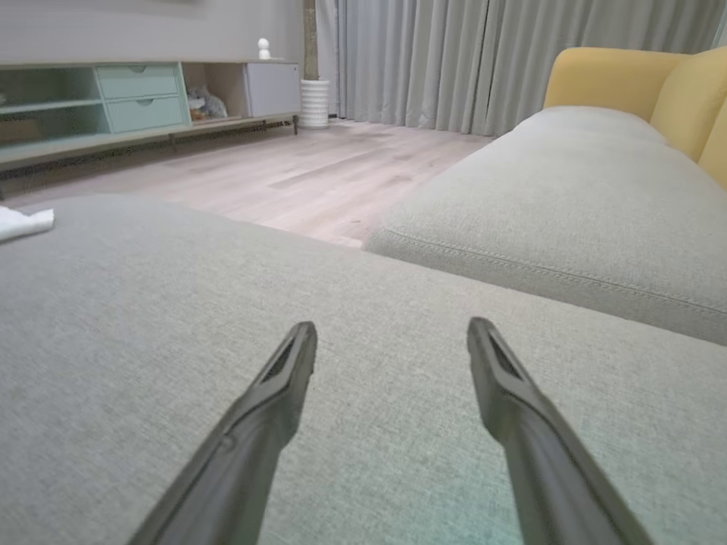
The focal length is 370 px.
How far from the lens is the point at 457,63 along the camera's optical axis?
3.29 metres

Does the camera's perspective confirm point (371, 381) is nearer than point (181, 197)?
Yes

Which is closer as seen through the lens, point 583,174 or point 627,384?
point 627,384

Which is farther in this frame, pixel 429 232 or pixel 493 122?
pixel 493 122

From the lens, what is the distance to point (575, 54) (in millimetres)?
2238

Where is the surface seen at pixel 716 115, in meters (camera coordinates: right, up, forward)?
(1.055, 0.475, 1.056)

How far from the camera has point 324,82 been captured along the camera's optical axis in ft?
10.44

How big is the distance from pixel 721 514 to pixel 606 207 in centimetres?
44.7

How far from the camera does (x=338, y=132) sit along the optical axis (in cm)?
323.8

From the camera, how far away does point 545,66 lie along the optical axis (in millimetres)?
2984

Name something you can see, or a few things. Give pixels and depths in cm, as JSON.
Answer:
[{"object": "low TV cabinet", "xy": [91, 98], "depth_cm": 185.9}]

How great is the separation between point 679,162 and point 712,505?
3.260 feet

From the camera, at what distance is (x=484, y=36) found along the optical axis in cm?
311.4

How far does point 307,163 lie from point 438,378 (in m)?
2.19

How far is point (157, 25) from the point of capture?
7.630 ft

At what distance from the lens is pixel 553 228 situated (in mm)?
440

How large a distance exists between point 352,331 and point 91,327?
14.6 cm

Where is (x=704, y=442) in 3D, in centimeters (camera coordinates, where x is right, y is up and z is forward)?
(14.9, -7.4, 14.5)
